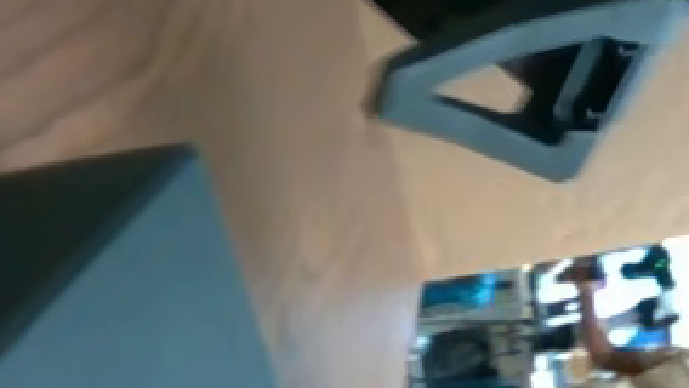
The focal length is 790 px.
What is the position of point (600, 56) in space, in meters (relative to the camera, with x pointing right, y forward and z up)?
(0.071, 0.209, 0.038)

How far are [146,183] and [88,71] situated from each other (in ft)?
0.507

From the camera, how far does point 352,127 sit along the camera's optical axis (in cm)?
83.2

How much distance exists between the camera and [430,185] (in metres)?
1.033

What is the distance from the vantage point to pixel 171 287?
0.256 metres

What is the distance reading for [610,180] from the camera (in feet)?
3.226

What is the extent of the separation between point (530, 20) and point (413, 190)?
85.5 centimetres

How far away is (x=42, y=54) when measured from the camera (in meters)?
0.359

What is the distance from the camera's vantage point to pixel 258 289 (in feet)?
1.742

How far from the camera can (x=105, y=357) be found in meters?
0.219

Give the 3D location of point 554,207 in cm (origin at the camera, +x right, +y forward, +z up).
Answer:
(27.8, 101.5, -1.8)

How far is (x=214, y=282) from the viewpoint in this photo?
0.285 m

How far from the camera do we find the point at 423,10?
0.833ft

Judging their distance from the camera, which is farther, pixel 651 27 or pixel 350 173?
pixel 350 173

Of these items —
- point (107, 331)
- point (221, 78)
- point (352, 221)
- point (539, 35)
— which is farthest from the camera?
point (352, 221)

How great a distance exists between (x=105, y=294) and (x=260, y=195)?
0.341 metres

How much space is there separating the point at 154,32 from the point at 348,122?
373mm

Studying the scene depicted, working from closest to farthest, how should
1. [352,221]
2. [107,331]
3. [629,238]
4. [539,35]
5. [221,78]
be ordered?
[539,35] < [107,331] < [221,78] < [352,221] < [629,238]

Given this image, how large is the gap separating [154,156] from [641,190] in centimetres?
83.5

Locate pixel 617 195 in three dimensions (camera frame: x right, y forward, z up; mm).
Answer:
(357, 991, -2)

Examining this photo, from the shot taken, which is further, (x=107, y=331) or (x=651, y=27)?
(x=107, y=331)

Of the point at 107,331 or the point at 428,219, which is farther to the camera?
the point at 428,219

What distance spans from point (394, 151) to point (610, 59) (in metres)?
0.807
